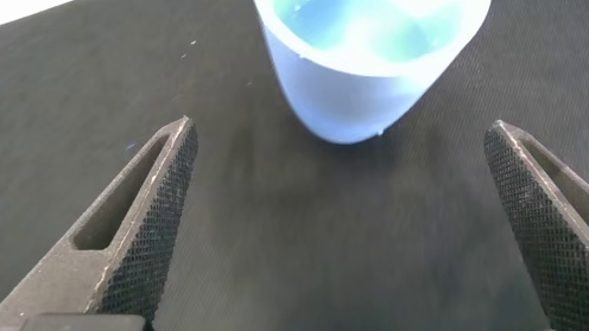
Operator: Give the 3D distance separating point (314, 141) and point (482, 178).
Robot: About 9.2 cm
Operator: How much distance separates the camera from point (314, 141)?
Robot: About 21.0 cm
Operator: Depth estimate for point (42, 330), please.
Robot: About 6.4 cm
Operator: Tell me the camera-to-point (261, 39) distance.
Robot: About 22.7 cm
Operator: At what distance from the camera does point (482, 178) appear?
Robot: About 20.1 cm
